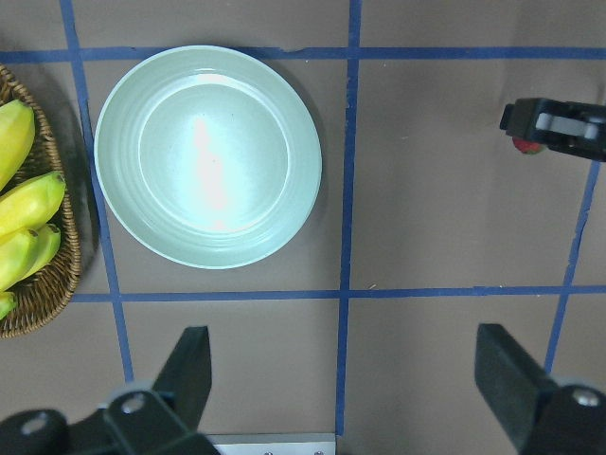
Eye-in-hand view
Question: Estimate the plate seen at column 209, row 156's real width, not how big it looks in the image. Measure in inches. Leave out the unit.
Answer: 7.7

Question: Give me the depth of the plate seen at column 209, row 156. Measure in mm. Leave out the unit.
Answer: 404

